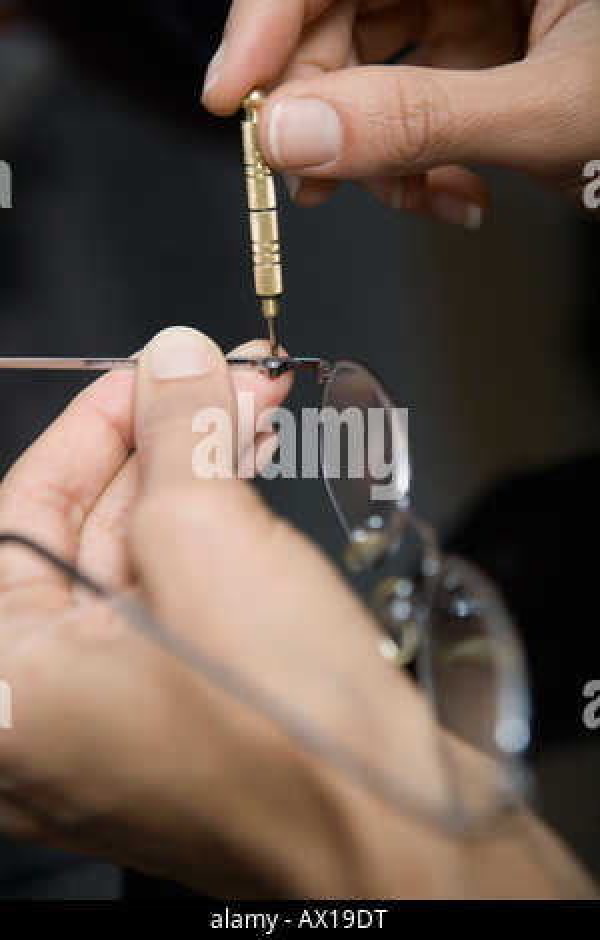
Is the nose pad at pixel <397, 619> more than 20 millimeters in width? no
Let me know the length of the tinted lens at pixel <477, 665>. 44 millimeters
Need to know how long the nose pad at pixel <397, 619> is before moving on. 17 millimeters
